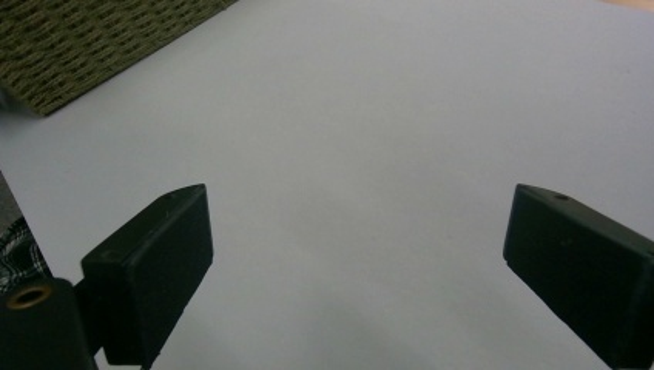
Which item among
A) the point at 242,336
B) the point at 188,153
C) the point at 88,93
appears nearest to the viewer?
the point at 242,336

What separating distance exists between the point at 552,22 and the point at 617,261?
1.102ft

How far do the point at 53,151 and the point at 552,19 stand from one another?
0.49 metres

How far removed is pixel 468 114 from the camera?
26.3 centimetres

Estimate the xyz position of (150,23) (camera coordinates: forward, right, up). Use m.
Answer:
(0.365, -0.192, 0.178)

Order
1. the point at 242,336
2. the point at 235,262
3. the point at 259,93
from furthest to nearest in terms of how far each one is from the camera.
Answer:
the point at 259,93
the point at 235,262
the point at 242,336

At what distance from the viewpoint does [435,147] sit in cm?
25.1

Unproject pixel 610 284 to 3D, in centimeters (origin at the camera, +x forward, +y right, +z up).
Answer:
(6.6, 5.6, -2.0)

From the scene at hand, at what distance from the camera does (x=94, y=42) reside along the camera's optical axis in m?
0.34

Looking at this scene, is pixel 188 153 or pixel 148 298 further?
pixel 188 153

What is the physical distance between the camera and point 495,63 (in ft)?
0.95

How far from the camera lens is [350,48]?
1.095 ft

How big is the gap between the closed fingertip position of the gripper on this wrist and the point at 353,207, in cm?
12.2

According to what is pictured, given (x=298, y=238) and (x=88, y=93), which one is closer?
(x=298, y=238)

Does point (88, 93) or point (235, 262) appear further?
point (88, 93)

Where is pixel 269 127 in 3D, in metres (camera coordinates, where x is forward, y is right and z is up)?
(0.290, -0.049, 0.051)

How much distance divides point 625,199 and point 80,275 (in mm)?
367

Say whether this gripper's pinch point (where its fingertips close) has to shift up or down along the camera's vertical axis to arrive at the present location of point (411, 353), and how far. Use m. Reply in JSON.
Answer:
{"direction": "down", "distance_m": 0.082}

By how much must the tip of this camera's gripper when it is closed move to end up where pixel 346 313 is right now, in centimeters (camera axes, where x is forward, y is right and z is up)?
(8.4, 0.3, -6.7)

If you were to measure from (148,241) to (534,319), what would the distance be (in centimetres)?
19.5

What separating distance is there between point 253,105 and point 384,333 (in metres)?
0.22

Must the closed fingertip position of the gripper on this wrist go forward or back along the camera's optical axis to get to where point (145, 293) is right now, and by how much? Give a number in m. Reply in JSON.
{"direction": "back", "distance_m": 0.047}

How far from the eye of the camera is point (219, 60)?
356 mm

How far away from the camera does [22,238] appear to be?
0.883 ft

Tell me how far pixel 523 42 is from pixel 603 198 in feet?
0.54

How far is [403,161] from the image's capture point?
249mm

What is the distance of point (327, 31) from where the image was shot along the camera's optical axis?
1.167ft
